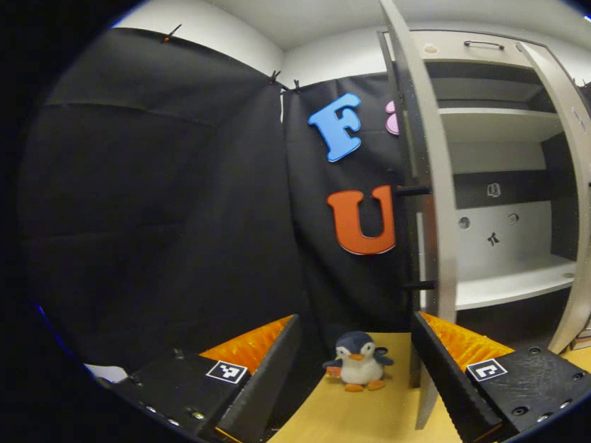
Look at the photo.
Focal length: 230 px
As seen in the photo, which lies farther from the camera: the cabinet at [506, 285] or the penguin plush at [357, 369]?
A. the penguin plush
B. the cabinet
A
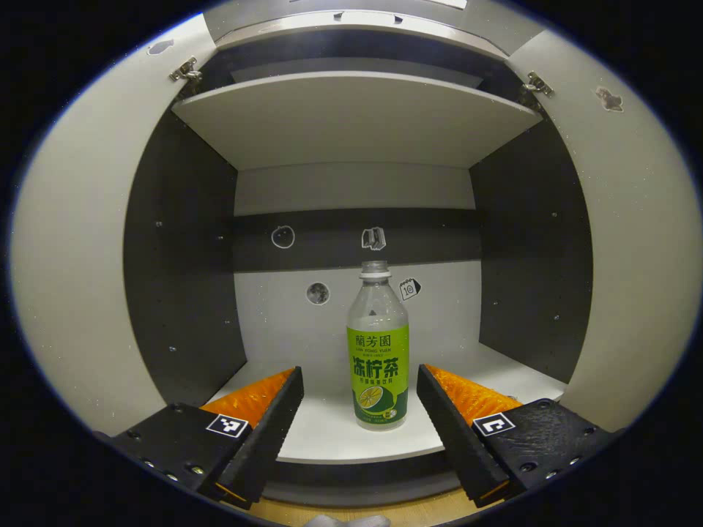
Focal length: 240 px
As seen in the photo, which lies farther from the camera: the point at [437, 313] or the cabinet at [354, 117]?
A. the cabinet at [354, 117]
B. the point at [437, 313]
B
